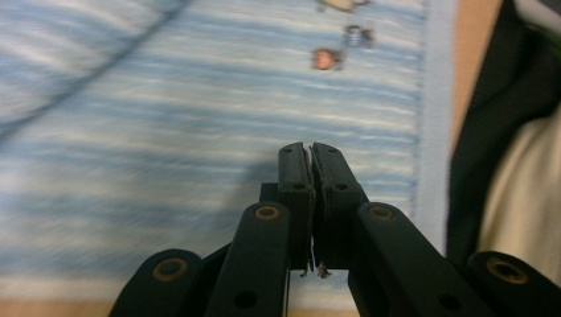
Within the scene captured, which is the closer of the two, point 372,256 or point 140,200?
point 372,256

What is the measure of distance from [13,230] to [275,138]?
0.412 ft

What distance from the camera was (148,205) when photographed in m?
0.14

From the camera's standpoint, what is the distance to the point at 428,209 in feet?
0.50

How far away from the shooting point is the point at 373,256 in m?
0.06

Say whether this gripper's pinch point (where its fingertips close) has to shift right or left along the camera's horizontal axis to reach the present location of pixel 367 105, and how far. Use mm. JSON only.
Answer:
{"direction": "right", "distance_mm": 36}

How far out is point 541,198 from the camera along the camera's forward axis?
15.0 cm

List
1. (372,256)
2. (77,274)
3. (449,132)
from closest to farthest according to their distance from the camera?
(372,256)
(77,274)
(449,132)

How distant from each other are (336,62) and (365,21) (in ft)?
0.09

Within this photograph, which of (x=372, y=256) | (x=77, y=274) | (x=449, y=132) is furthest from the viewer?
(x=449, y=132)

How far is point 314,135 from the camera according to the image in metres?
0.15

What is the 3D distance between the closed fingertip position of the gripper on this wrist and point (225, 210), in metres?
0.05

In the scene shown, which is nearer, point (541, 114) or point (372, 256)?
point (372, 256)

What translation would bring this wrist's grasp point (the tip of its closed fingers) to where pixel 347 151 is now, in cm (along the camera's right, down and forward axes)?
(2.5, -1.1, 3.4)

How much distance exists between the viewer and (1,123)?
0.13 meters

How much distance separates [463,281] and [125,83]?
149 millimetres

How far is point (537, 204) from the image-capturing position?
150 mm

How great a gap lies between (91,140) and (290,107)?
0.314 ft

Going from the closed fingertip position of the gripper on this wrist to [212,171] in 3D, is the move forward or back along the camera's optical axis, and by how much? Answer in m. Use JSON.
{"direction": "forward", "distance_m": 0.026}

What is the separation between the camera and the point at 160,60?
139mm

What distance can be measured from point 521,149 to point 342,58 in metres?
0.12

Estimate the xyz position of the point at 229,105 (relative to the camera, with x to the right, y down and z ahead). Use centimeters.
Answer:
(-2.5, -2.7, 14.2)

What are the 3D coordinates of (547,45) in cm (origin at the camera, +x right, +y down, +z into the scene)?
(16.6, -7.1, 17.9)

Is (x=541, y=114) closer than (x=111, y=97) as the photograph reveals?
No

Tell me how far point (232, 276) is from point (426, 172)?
13.2cm

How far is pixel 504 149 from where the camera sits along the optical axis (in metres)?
0.17

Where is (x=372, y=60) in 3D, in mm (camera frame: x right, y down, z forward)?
(48, -52, 151)
